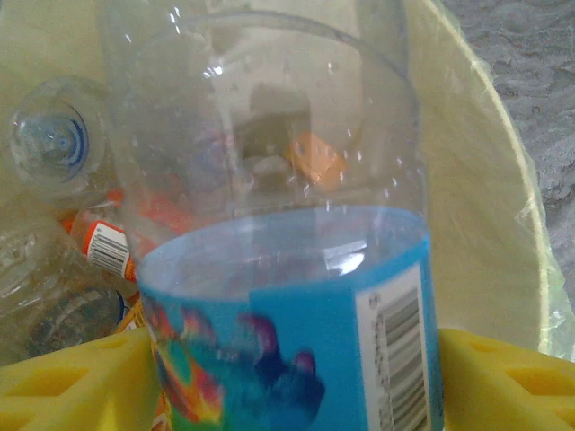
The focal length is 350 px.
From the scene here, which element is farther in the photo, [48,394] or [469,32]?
[469,32]

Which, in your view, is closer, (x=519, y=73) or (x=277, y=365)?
(x=277, y=365)

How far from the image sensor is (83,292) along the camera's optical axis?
214mm

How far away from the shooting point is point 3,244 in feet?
0.653

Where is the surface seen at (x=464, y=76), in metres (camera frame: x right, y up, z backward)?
(0.062, 0.050, -0.125)

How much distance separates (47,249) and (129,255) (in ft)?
0.145

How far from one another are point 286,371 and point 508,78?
0.586 m

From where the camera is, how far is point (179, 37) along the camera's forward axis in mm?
186

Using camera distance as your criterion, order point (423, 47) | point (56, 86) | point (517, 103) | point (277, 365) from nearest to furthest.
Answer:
point (277, 365), point (423, 47), point (56, 86), point (517, 103)

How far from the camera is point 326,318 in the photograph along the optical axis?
57mm

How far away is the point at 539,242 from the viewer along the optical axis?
0.111 metres

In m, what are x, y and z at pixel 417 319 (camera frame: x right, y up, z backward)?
(0.024, -0.020, -0.067)

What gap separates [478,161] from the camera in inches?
5.07

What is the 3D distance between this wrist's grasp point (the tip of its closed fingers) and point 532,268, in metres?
0.079

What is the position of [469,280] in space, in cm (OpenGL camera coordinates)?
(6.9, -2.5, -13.6)

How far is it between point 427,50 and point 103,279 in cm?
22.0

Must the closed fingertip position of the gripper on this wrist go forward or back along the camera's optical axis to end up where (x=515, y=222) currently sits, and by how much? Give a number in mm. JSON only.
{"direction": "forward", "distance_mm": 24}

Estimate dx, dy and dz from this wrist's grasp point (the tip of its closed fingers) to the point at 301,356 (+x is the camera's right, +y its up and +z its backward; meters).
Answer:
(0.000, 0.013, 0.037)

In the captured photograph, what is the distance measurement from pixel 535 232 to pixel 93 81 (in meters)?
0.219

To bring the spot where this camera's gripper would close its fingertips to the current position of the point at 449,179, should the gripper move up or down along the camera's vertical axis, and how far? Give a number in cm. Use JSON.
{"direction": "up", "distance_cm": 5.0}

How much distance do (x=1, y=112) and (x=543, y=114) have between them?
605 mm

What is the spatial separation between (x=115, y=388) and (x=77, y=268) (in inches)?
6.69

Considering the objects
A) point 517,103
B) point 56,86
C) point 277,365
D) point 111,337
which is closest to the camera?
point 277,365

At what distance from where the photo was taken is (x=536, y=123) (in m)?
0.491

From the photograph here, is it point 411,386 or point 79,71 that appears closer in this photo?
point 411,386

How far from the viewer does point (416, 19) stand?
5.06 inches

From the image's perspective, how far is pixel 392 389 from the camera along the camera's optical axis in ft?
0.204
